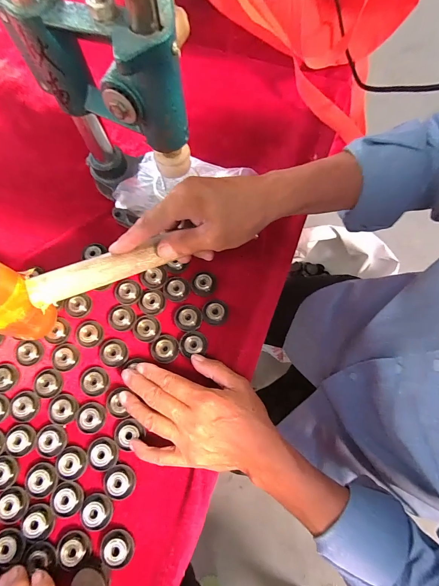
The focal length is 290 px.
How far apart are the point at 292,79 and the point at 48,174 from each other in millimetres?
413

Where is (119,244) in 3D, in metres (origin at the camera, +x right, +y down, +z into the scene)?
(-0.096, -0.045, 0.283)

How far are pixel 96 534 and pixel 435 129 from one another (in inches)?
20.56

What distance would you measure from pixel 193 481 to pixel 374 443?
0.254m

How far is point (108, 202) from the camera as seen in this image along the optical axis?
413mm

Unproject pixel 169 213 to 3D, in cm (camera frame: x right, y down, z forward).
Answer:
(-4.4, -6.8, 26.3)

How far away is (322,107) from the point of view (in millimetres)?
454

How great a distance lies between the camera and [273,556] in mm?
897

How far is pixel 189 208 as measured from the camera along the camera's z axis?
0.849ft

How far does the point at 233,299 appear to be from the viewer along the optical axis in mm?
370

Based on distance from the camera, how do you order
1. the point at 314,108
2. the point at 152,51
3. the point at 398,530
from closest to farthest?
the point at 152,51 → the point at 398,530 → the point at 314,108

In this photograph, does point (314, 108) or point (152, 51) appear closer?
point (152, 51)

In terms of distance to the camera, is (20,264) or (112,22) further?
(20,264)

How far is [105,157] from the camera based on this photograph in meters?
0.389

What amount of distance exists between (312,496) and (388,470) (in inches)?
7.17

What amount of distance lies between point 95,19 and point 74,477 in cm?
40.3

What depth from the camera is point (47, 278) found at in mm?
278

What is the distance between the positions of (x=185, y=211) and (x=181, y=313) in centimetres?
13.1

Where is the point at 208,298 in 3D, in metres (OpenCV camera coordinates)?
(-0.015, 0.008, 0.370)

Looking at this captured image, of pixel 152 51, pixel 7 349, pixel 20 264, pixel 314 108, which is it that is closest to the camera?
pixel 152 51

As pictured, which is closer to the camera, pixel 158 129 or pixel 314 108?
pixel 158 129

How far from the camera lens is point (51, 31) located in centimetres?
24.7

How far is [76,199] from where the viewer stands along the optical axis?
422 mm
